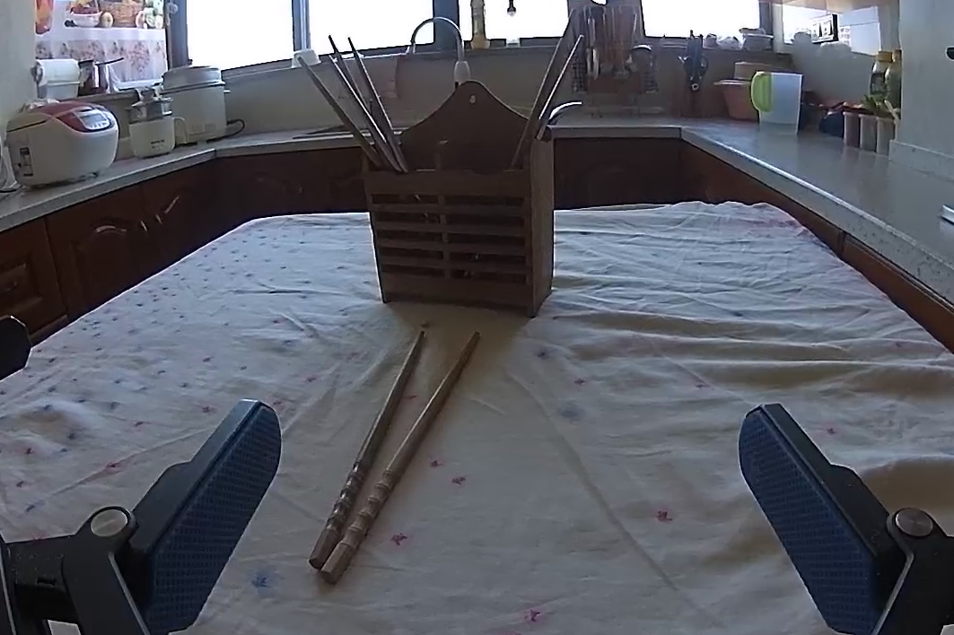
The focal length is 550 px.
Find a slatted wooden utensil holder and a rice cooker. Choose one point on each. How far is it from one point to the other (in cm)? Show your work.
Slatted wooden utensil holder: pixel (461, 226), depth ≈ 44.0 cm
Rice cooker: pixel (63, 142), depth ≈ 104.4 cm
Gap across the image ≈ 110.8 cm
Depth gap = 104.4 − 44.0 = 60.4 cm
Distance = √(gap across the image² + depth gap²) = √(110.8² + 60.4²) = 126.2 cm
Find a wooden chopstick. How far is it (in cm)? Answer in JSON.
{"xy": [397, 465], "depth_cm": 25.9}
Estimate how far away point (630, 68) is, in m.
1.734
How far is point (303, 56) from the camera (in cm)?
211.1
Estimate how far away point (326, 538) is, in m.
0.206
